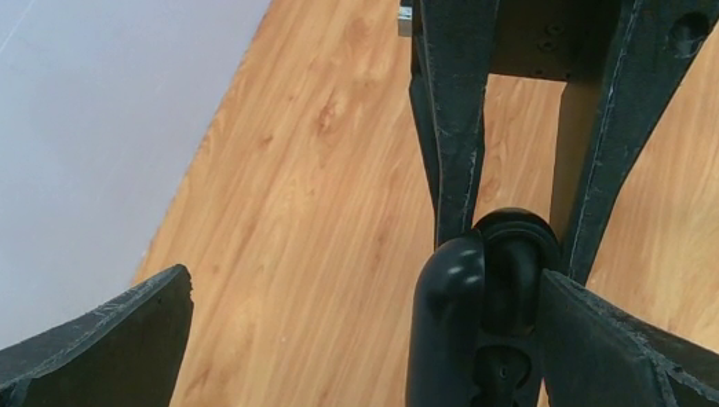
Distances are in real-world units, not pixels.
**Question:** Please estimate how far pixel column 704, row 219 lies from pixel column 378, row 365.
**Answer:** 282 mm

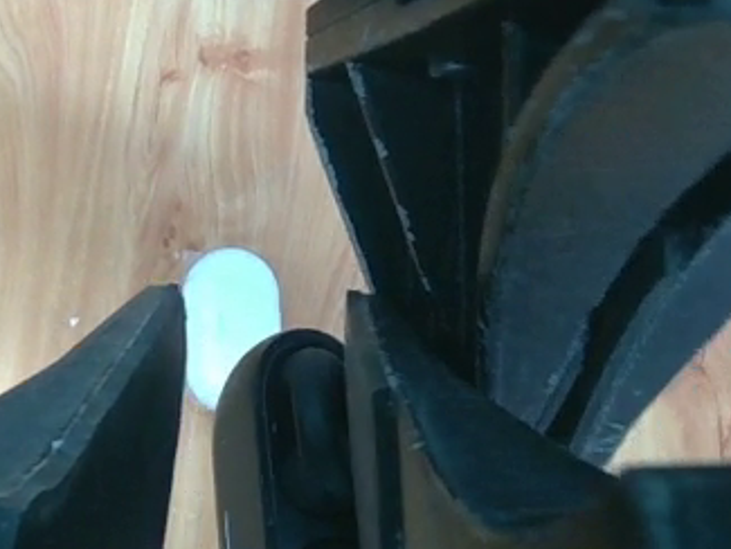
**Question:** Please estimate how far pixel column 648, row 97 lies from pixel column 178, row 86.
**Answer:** 373 mm

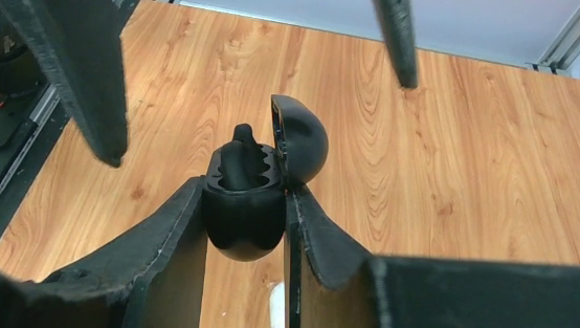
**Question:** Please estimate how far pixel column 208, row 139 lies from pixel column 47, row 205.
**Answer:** 194 mm

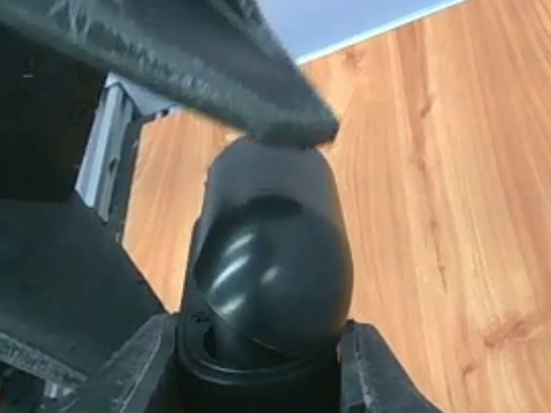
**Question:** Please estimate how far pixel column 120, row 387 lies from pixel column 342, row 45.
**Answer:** 719 mm

